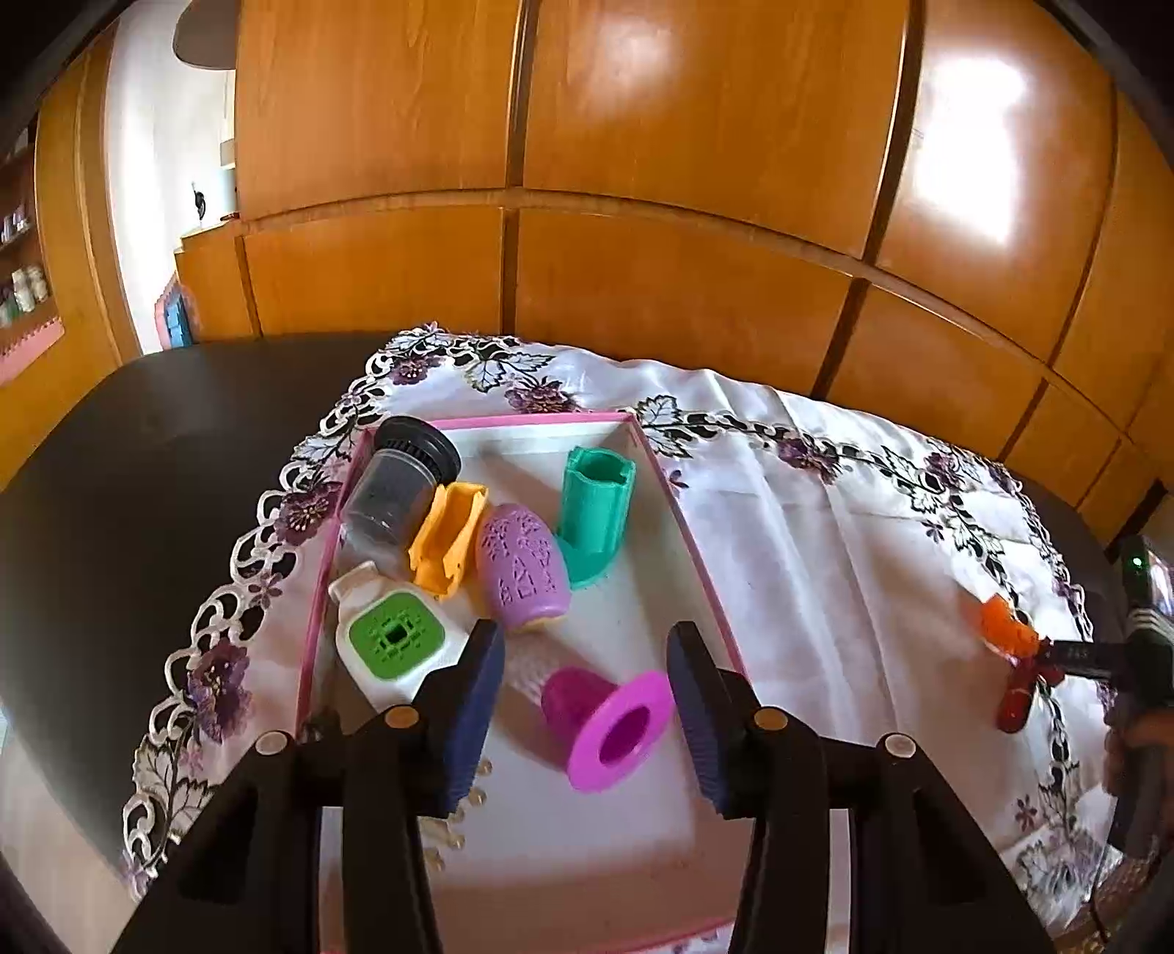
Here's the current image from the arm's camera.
straight-line distance the teal holder at (596, 478) to the black lid at (409, 435) (inches): 4.2
width across the teal holder at (596, 478) (inches): 1.3
the teal holder at (596, 478) depth (from camera) (inches): 9.2
object length the teal holder at (596, 478) (inches): 2.9
